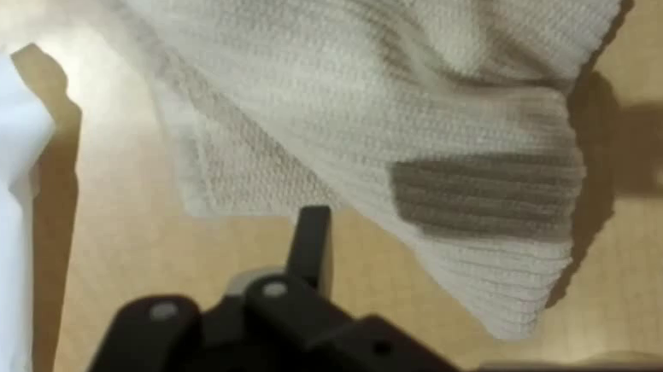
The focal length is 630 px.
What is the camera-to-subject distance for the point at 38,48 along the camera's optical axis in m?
0.24

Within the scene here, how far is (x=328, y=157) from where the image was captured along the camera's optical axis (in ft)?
0.61

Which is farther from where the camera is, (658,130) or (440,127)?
(658,130)

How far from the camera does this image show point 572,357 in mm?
255

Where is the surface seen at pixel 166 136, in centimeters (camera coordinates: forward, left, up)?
(23.6, 6.0, 1.8)

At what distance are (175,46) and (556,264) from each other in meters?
0.14

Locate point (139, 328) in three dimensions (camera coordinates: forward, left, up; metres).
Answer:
(0.106, 0.031, -0.023)

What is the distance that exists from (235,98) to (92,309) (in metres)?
0.13

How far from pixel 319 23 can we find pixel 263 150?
0.06 m

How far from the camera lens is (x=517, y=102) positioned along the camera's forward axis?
197mm

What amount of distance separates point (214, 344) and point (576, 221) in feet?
0.57

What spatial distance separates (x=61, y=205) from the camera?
25.6 cm

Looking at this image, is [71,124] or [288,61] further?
[71,124]

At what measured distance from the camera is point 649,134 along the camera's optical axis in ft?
0.75

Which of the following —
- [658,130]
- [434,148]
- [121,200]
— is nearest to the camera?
[434,148]

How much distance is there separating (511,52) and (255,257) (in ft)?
0.42

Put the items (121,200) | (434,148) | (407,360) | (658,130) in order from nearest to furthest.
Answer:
(407,360) → (434,148) → (658,130) → (121,200)

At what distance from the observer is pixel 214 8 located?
187 mm

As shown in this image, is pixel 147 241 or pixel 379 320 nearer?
pixel 379 320

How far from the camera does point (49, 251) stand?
0.857ft

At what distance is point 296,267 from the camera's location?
129 mm

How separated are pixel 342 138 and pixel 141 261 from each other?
0.382ft

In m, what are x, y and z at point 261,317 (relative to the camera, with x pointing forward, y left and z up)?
(0.111, 0.012, -0.023)
